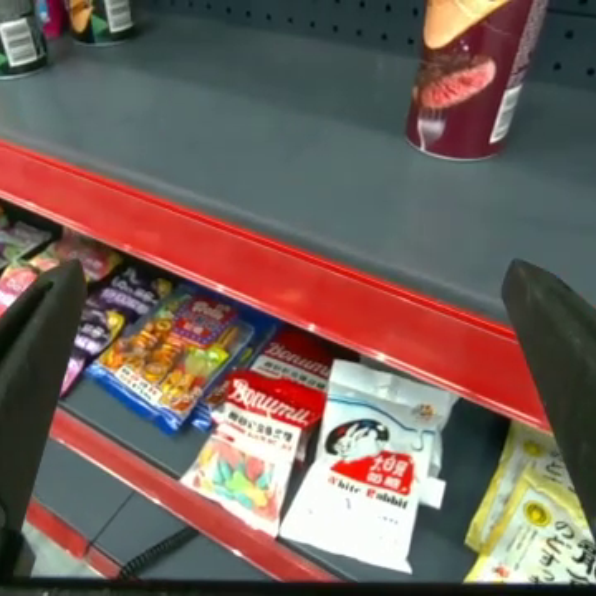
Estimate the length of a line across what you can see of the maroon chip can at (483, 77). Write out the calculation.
Actual size ≈ 5.9 cm
Edges: (419, 66), (522, 84)
Apparent size = √((522 − 419)² + (84 − 66)²) = 105 px
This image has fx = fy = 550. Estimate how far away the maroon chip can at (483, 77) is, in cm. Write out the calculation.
Distance = focal length × actual size / apparent size = 550 × 5.9 / 105 = 30.9 cm
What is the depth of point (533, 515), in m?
0.573
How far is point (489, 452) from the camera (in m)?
0.652
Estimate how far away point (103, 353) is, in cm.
73.5
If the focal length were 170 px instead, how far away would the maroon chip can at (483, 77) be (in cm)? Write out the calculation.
Distance = focal length × actual size / apparent size = 170 × 5.9 / 105 = 9.6 cm
